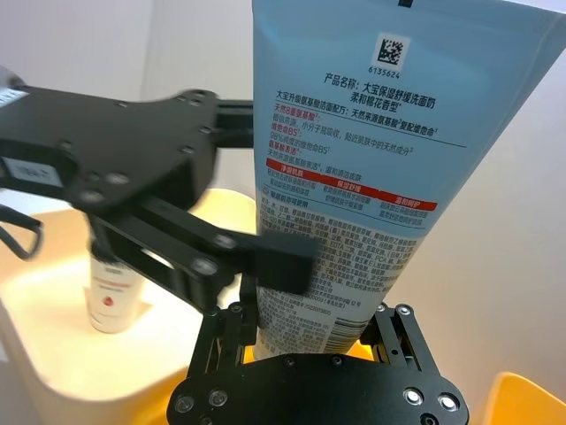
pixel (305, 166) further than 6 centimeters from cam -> Yes
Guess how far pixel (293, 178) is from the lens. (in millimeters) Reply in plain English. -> The range from the camera to pixel (293, 178) is 107 millimeters.
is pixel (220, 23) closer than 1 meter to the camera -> Yes
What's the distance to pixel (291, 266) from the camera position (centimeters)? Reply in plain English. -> The camera sees pixel (291, 266) at a depth of 11.3 centimeters.
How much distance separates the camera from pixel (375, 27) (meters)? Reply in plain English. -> In camera coordinates, pixel (375, 27) has a depth of 0.081 meters.
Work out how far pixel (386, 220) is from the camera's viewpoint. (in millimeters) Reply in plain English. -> Pixel (386, 220) sits 107 millimeters from the camera.
